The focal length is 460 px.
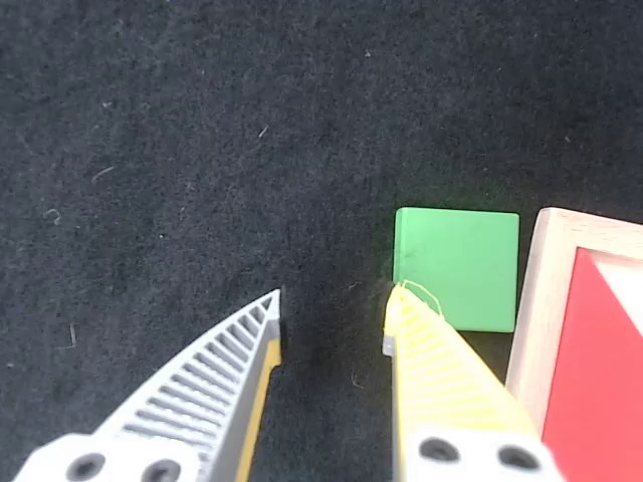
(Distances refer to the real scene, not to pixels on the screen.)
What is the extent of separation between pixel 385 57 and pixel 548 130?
5.5 cm

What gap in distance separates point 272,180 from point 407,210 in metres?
0.04

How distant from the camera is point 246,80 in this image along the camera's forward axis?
0.14 m

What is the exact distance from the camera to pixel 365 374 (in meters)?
0.14

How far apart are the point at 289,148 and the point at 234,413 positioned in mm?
79

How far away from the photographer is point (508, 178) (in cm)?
14.0

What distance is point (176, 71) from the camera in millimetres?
139

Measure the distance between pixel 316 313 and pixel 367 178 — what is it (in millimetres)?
44

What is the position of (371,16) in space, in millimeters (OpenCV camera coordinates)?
(19, -67, 141)

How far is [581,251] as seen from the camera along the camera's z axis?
0.443ft

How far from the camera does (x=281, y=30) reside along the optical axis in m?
0.14

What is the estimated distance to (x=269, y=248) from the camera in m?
0.14

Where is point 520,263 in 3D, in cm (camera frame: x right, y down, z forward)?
(6.4, 0.9, 14.0)

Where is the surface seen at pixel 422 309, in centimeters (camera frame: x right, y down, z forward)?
(2.7, 1.8, 11.0)

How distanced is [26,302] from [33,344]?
0.01m

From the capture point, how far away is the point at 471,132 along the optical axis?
140 millimetres

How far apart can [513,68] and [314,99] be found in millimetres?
62

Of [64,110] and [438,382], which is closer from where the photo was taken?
[438,382]

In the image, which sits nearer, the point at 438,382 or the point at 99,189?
the point at 438,382

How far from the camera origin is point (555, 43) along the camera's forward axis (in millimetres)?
141
